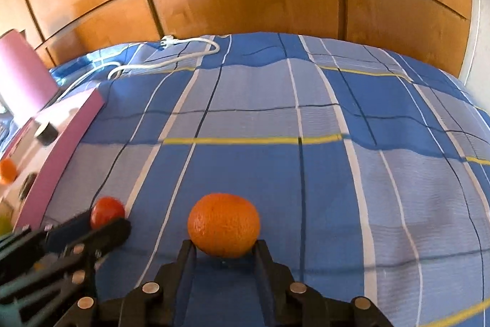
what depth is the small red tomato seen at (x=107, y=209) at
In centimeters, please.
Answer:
About 13.8 centimeters.
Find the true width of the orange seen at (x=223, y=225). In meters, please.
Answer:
About 0.036 meters.
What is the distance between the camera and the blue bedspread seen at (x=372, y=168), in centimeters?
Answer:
About 14.1 centimeters.
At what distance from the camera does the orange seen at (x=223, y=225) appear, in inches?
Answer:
About 3.9 inches.
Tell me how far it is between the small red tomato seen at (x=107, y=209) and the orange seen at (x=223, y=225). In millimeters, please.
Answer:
About 89 millimeters.
